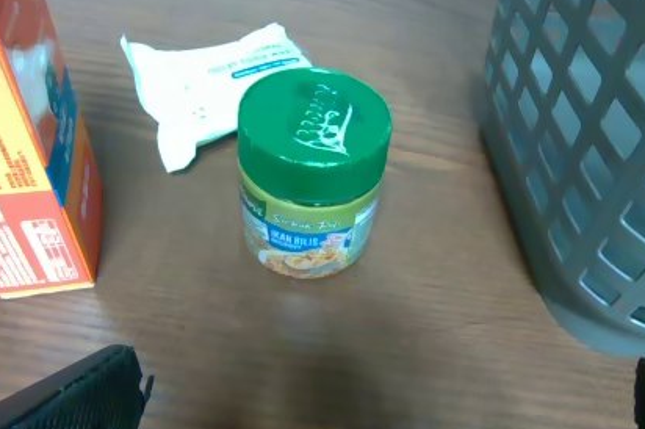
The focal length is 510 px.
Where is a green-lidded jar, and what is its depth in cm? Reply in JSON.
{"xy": [313, 115], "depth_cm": 21.5}
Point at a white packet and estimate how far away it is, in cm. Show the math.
Location: (191, 83)
Opposite edges: (143, 106), (297, 48)
Size in pixels = sqrt((297 - 143)^2 + (106 - 48)^2) = 165 px
True size ≈ 10.2 cm
Depth = focal length * true size / size in pixels = 510 * 10.2 / 165 = 31.5 cm
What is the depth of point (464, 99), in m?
0.39
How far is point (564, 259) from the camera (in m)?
0.24
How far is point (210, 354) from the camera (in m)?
0.22
